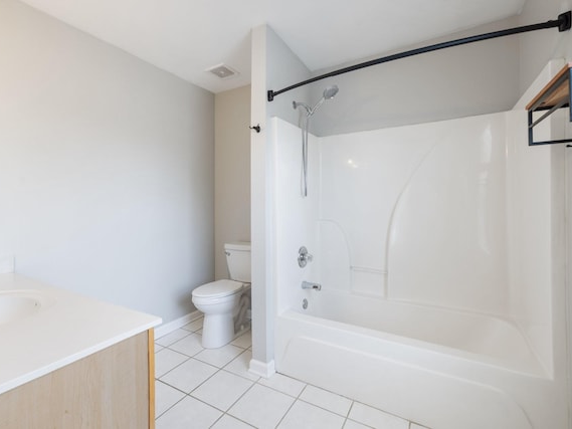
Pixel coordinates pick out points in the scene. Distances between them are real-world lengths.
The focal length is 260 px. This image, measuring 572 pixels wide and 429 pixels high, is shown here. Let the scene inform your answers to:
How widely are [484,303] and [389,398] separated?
95cm

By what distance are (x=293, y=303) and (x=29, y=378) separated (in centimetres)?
160

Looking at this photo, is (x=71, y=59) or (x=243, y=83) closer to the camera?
(x=71, y=59)

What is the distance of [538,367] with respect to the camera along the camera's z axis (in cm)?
124

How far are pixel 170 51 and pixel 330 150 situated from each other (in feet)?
5.05

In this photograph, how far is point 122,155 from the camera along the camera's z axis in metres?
2.01

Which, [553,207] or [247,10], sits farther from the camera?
[247,10]

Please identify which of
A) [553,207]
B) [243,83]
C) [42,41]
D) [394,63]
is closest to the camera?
[553,207]

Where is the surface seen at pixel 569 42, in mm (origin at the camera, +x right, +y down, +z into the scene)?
(1202, -732, 1177)

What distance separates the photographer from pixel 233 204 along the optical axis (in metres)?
2.78

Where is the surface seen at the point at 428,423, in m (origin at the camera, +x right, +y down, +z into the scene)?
(0.74, 1.08, 1.40)

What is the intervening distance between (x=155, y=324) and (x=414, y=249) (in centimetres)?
187

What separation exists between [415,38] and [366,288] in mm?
1975

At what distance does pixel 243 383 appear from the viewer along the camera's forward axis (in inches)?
67.8

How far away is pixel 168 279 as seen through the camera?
239cm

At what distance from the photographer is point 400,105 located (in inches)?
84.5

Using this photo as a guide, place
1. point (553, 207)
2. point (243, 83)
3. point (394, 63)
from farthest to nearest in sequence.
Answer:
1. point (243, 83)
2. point (394, 63)
3. point (553, 207)

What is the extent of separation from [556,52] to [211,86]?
8.33 feet

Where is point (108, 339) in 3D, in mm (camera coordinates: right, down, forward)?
(-519, 362, 742)

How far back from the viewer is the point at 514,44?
1814 millimetres

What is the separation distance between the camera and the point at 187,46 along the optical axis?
2.01 metres

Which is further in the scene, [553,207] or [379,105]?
[379,105]

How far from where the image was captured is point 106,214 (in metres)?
1.91
